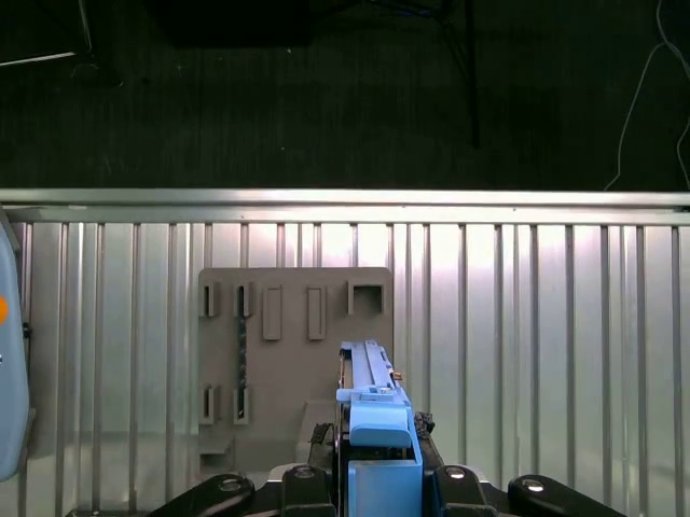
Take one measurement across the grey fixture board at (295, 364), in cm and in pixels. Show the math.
Actual span ≈ 18.5 cm
Endpoints: (295, 268), (295, 444)
Apparent span = 444 - 268 = 176 px
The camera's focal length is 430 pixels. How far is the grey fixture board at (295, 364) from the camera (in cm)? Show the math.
Depth = focal length * actual span / apparent span = 430 * 18.5 / 176 = 45.2 cm
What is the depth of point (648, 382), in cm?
46.4
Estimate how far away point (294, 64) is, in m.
1.275
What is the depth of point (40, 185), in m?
1.263
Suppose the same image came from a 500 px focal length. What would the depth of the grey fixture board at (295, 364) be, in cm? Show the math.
Depth = focal length * actual span / apparent span = 500 * 18.5 / 176 = 52.6 cm
